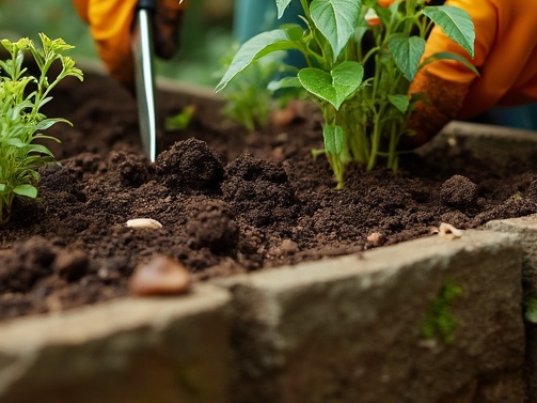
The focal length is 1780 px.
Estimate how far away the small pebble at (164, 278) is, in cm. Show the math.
Opposite edges: (129, 280), (191, 278)
Physical size ≈ 2.7 cm
Apparent size = √((191 − 129)² + (280 − 278)²) = 62 px
Depth = focal length × physical size ÷ apparent size = 1780 × 2.7 ÷ 62 = 77.5 cm
